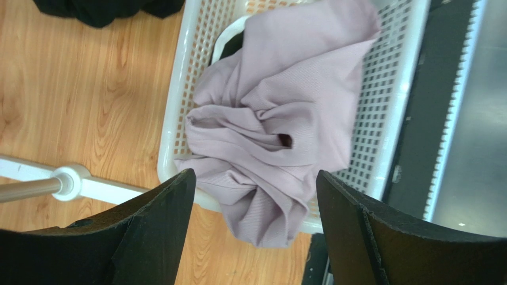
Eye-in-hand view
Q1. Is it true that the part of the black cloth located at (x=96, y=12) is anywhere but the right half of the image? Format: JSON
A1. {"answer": "yes"}

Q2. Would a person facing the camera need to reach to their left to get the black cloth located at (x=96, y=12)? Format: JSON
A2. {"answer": "no"}

